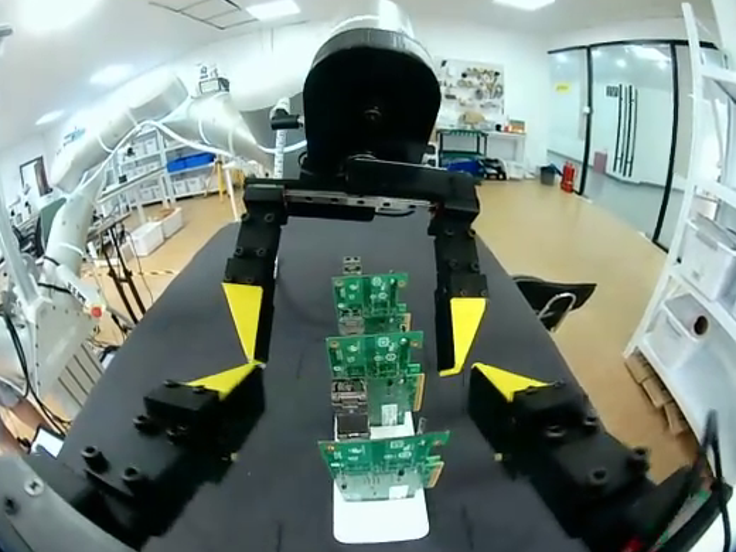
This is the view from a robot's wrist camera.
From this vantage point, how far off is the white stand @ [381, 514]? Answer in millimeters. 195
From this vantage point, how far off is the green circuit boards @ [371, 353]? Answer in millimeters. 200
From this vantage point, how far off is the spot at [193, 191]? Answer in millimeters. 4081
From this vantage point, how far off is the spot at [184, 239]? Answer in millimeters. 2750
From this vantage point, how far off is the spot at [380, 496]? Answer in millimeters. 179
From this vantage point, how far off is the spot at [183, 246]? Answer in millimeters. 2589
